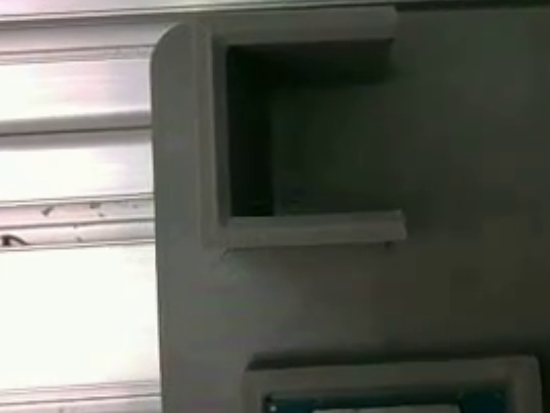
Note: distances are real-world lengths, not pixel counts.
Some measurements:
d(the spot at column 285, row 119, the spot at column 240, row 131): 2.7 cm
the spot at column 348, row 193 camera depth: 16.9 cm
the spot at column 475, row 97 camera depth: 16.7 cm
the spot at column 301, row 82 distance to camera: 16.7 cm
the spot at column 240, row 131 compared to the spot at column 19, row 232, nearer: The spot at column 240, row 131
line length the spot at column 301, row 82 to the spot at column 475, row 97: 3.7 cm
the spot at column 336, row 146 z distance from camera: 16.9 cm
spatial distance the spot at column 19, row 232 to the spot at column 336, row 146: 7.1 cm
